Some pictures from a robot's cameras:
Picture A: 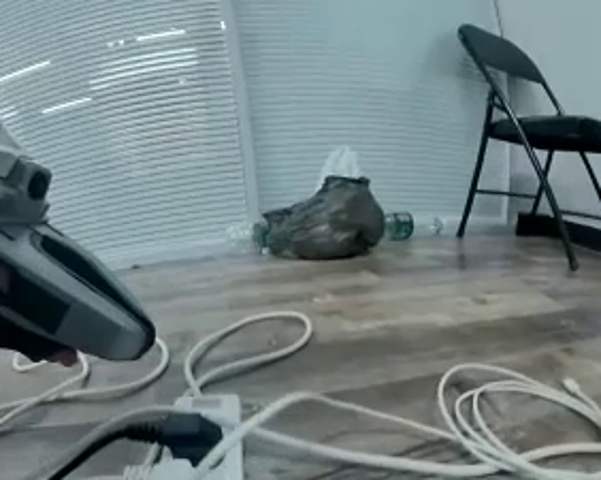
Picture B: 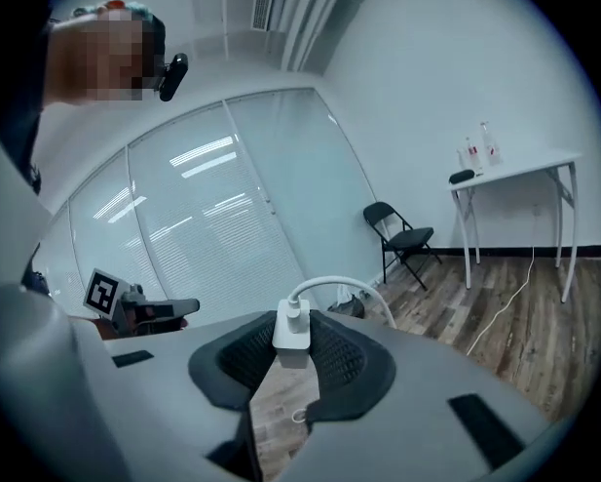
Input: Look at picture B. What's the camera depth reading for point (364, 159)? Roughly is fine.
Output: ~1.46 m
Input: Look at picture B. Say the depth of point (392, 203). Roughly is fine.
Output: ~1.49 m
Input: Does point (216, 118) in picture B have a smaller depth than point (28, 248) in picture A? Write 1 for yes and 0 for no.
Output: 0
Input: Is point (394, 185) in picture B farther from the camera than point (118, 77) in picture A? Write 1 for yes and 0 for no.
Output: 1
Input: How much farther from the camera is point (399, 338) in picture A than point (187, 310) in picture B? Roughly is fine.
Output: 0.23 m
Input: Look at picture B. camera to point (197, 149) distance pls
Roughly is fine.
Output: ~1.00 m
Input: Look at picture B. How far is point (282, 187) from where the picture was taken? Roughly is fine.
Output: ~1.23 m
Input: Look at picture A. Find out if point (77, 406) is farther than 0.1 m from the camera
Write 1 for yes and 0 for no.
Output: 1
